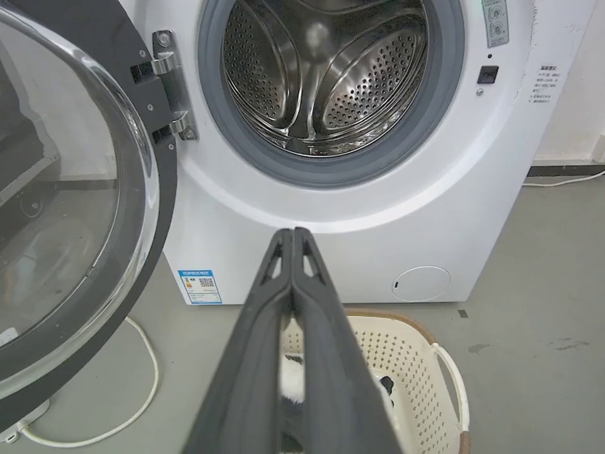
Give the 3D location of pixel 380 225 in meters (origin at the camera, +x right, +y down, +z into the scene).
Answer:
(0.131, -0.002, 0.519)

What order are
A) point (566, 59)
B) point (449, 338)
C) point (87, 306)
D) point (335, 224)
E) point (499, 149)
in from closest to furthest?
point (87, 306) < point (566, 59) < point (499, 149) < point (335, 224) < point (449, 338)

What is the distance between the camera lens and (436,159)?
18.09 inches

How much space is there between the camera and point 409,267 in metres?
0.58

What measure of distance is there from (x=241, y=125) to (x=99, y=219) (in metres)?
0.22

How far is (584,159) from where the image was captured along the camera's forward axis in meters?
1.02

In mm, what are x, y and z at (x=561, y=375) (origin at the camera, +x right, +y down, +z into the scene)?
(478, 274, 553)

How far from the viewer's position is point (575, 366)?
1.852 feet

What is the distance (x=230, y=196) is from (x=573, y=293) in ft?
2.58

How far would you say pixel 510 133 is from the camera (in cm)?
41.1

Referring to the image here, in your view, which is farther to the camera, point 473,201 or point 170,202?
point 473,201

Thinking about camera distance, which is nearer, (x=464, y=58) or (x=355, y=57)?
(x=464, y=58)

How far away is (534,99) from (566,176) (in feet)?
2.97

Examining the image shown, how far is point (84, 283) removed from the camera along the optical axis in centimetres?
33.0

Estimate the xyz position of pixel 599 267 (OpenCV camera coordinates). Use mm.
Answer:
(737, 100, 741)

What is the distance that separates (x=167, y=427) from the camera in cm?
51.7

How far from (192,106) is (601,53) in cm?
111.5

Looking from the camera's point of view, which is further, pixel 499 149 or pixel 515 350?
pixel 515 350

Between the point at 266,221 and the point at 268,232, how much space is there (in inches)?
0.84

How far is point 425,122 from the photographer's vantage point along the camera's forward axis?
0.43 meters

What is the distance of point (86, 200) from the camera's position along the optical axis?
322mm

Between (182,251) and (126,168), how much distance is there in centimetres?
27.4

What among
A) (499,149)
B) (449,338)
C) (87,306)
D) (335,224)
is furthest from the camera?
(449,338)
